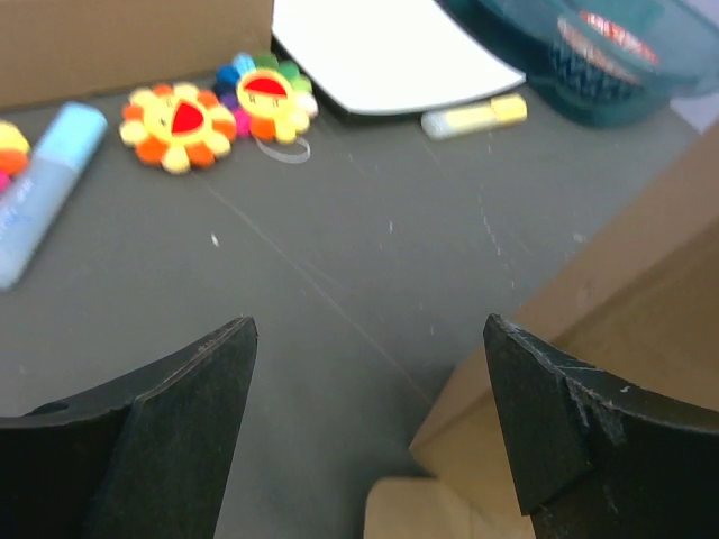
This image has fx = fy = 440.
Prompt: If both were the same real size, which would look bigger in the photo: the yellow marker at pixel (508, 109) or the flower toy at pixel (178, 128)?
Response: the flower toy

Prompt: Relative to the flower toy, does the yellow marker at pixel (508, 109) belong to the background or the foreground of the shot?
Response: the background

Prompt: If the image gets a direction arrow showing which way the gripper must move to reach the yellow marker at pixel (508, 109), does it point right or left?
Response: right

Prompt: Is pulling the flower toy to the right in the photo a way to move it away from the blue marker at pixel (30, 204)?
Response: yes

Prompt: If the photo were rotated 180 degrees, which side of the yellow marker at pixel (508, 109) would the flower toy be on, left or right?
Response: right

